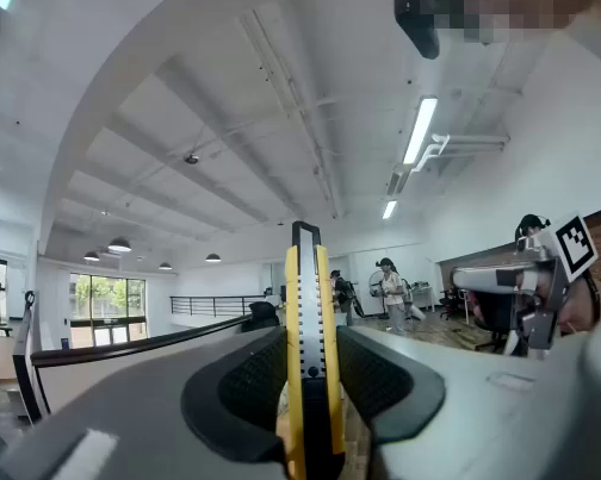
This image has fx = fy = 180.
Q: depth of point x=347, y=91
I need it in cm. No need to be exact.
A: 189
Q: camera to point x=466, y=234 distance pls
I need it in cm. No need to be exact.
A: 327
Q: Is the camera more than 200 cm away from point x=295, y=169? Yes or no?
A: yes
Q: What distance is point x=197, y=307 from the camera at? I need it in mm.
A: 5778
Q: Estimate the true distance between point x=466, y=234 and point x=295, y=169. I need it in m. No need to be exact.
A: 4.32
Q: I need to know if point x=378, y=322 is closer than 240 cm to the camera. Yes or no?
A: no
